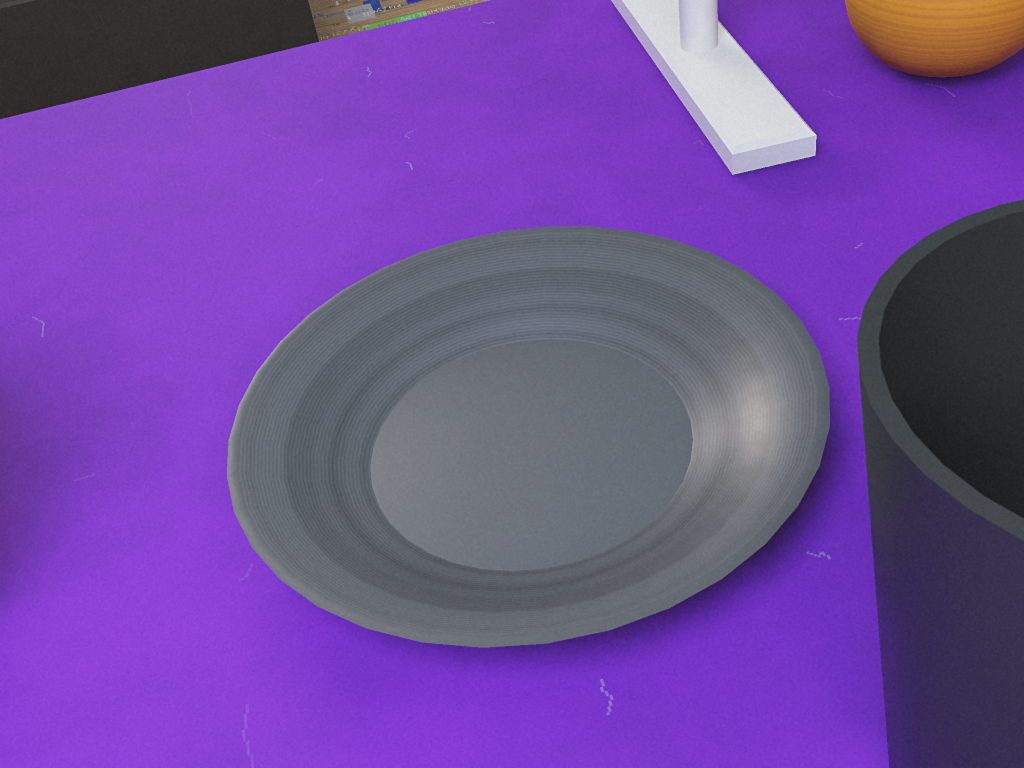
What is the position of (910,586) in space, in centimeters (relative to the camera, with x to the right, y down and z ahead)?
(5.8, 2.9, 16.6)

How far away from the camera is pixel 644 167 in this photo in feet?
1.351

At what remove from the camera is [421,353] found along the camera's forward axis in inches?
13.32

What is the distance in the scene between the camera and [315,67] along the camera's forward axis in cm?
51.2

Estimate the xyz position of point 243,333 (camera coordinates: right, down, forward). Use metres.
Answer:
(-0.087, -0.016, 0.371)

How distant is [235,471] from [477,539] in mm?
64

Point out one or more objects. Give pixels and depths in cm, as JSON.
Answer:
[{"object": "plate", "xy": [528, 436], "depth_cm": 31.1}]

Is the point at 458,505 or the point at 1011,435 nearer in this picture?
the point at 1011,435

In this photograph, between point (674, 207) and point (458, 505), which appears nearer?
point (458, 505)

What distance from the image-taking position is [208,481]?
32.1 cm

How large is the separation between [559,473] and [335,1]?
2100 mm

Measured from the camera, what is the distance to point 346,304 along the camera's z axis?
341 mm

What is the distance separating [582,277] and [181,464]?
0.129 metres

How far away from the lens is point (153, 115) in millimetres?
498

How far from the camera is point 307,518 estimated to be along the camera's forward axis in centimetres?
28.5

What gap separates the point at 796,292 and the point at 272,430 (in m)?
0.160

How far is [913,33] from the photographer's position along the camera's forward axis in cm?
39.8

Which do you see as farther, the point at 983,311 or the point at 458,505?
the point at 458,505
